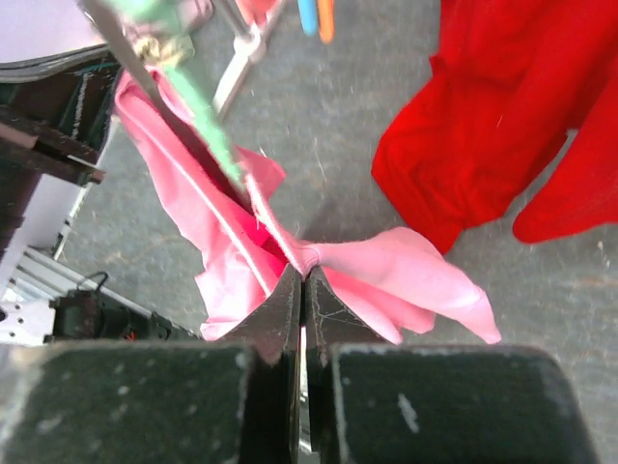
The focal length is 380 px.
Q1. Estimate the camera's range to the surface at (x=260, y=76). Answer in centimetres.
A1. about 71.3 cm

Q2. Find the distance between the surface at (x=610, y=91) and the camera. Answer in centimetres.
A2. about 23.6 cm

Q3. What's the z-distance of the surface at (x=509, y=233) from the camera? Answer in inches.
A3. about 20.0 in

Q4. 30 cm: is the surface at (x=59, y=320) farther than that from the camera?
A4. yes

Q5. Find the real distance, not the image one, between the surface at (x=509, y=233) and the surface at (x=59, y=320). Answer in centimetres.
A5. about 62.8 cm

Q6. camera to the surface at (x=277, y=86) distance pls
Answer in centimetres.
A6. about 69.4 cm

